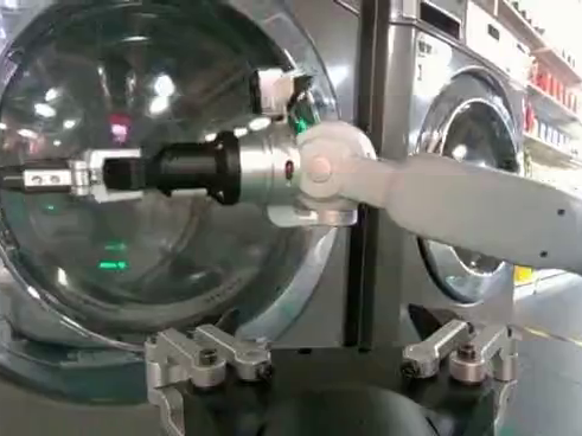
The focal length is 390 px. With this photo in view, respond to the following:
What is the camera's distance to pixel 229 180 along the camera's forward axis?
1.165ft

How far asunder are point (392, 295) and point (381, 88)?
41.2 cm

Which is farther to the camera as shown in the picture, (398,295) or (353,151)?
(398,295)

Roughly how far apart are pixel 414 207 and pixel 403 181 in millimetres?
26

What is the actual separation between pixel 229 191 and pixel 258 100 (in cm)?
9.0

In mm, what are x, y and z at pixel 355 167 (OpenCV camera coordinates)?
(62, -49, 378)

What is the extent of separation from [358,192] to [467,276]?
26.45 inches

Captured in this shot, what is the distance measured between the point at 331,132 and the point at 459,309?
738 millimetres

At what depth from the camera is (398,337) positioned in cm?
78.8

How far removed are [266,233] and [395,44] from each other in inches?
18.56

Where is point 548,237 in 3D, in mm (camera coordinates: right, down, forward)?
(215, 16, 315)

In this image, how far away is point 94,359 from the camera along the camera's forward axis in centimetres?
45.7

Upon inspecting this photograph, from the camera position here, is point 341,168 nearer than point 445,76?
Yes

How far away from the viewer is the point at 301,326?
0.65 m

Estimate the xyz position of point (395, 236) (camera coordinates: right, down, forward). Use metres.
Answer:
(0.210, 0.037, 0.777)

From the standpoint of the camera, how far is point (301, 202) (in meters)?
0.39

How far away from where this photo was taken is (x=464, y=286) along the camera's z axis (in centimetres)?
91.7

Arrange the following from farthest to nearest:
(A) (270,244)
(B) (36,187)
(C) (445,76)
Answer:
(C) (445,76) → (A) (270,244) → (B) (36,187)

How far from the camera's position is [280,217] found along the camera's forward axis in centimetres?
39.9

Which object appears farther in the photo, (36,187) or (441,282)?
(441,282)

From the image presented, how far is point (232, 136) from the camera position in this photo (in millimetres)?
364

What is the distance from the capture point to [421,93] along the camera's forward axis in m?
0.81

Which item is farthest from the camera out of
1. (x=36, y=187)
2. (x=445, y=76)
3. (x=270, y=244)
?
(x=445, y=76)
